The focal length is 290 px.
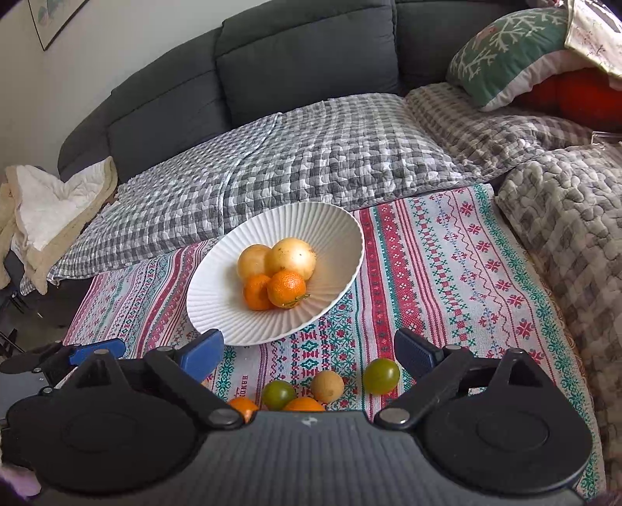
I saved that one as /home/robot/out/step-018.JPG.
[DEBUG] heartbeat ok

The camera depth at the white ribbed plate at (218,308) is 31.2 centimetres.
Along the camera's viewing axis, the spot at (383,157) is 38.1 centimetres out.
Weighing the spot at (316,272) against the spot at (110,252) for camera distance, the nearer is the spot at (316,272).
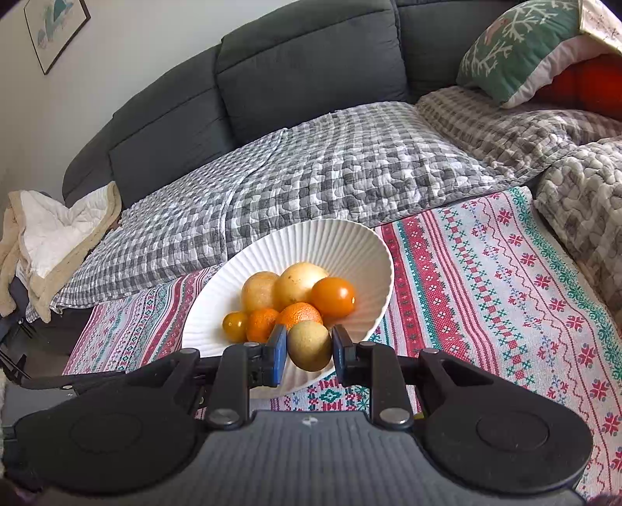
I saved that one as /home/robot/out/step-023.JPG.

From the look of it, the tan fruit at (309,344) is 12.8 centimetres from the camera.
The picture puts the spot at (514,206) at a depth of 23.5 centimetres.
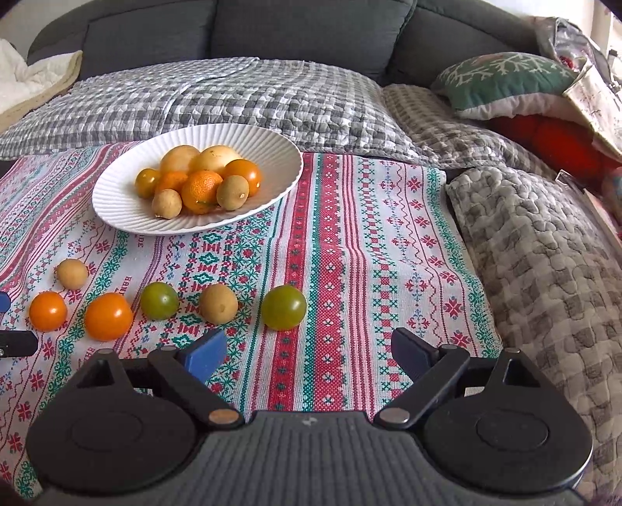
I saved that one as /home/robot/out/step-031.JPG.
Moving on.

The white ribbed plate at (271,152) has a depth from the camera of 29.5 centimetres.
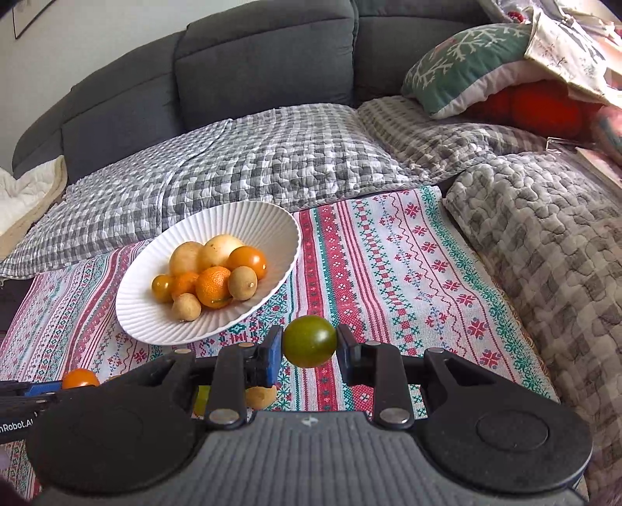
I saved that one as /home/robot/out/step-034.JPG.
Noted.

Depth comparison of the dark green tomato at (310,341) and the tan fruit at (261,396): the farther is the tan fruit.
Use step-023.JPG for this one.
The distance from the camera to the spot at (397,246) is 29.0 centimetres.
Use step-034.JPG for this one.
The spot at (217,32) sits 66.9 centimetres from the camera.
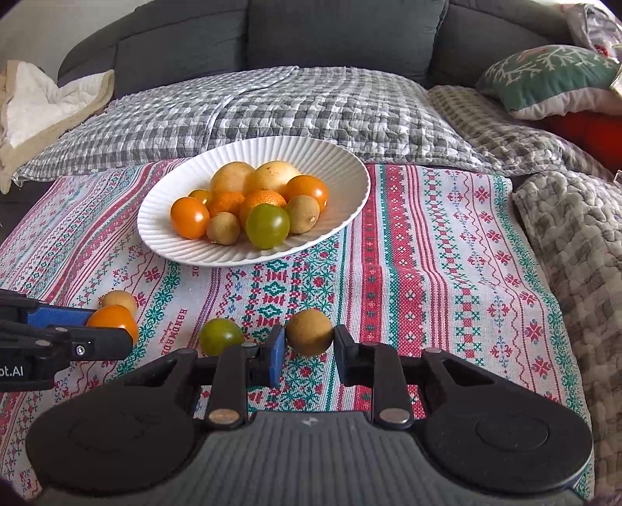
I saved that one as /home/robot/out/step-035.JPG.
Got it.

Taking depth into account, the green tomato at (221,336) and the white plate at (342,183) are 16.9 centimetres apart.
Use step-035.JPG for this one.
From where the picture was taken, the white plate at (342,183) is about 25.4 centimetres away.
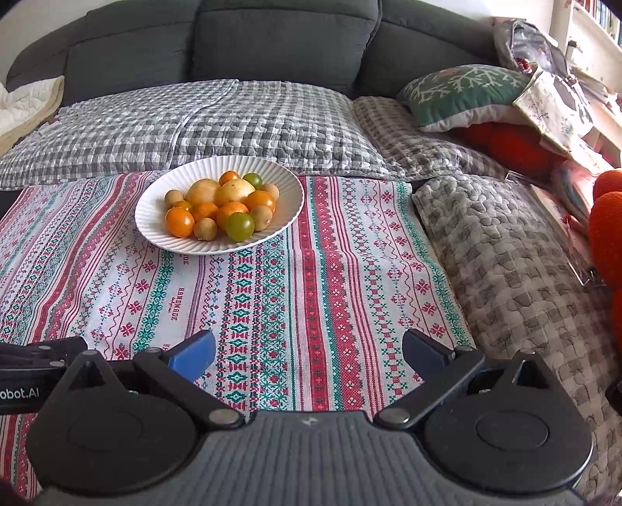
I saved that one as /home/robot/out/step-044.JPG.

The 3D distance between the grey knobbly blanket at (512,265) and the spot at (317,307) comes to 23.0 centimetres.
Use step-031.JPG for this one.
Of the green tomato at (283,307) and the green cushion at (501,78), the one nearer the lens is the green tomato.
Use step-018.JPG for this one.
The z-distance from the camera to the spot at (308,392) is 23.6 centimetres.
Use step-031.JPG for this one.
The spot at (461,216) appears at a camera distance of 28.9 centimetres.
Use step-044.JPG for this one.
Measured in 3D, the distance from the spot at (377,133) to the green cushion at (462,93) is 22.2 centimetres.
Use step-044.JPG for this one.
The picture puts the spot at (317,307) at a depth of 28.6 centimetres.
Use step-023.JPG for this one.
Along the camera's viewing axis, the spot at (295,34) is 63.9 centimetres out.
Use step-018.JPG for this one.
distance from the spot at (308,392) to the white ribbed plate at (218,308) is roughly 14.1 centimetres
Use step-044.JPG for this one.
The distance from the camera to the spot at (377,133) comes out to 59.4 centimetres.
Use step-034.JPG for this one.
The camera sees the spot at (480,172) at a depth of 28.4 centimetres.
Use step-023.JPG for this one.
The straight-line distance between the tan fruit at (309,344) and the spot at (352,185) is 26.4 centimetres.
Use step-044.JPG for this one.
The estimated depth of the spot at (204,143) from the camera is 43.7 centimetres.
